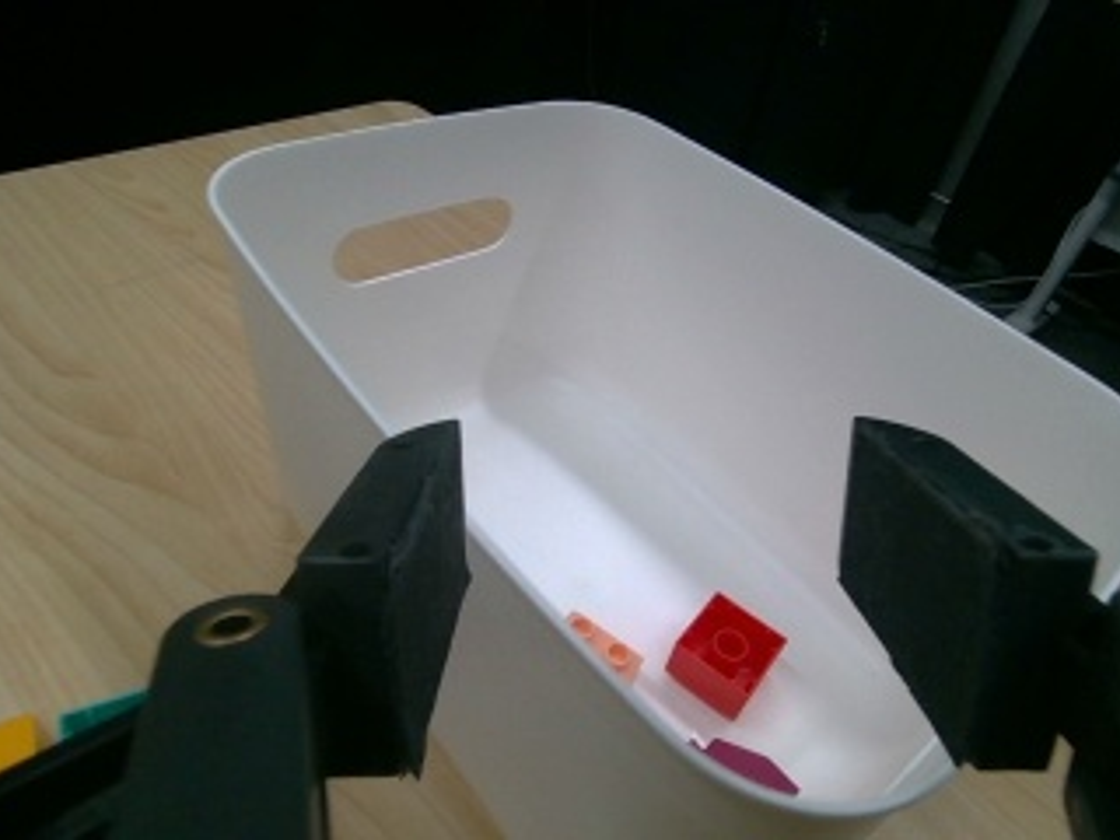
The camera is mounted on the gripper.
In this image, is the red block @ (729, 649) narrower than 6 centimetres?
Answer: Yes.
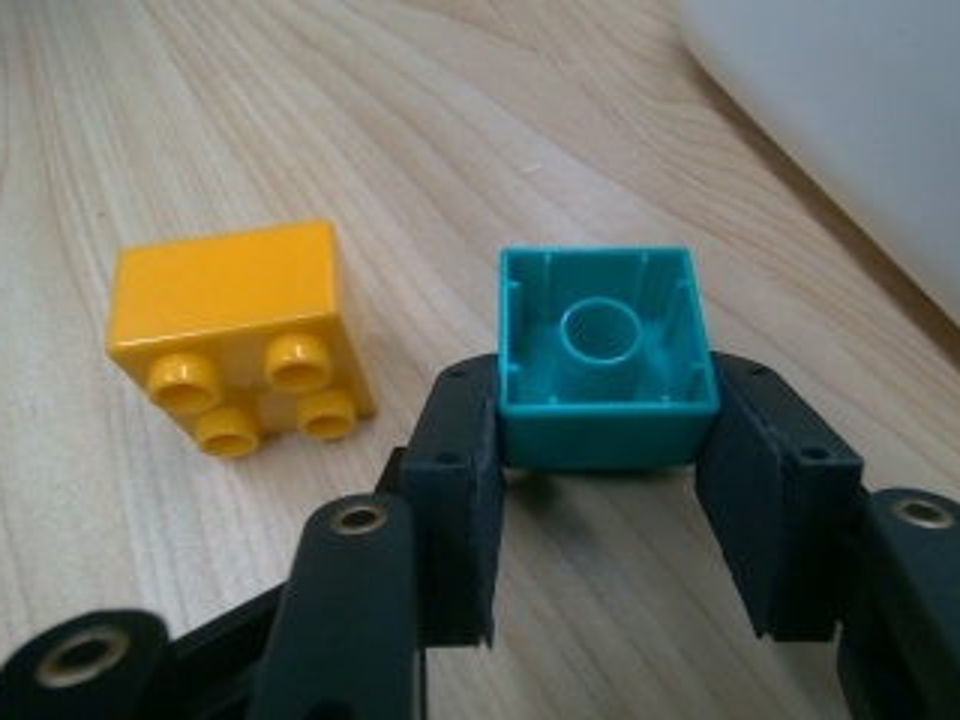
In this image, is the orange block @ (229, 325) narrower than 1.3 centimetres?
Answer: No.
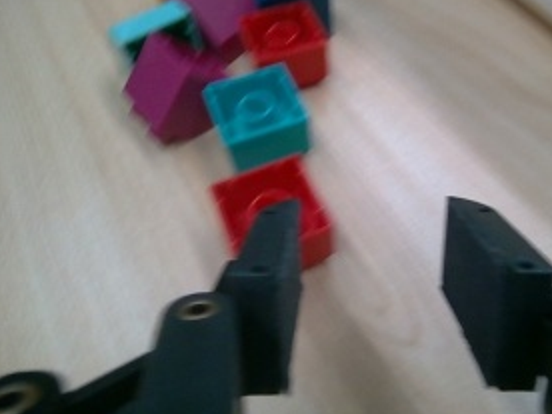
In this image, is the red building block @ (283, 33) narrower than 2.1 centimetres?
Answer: No.
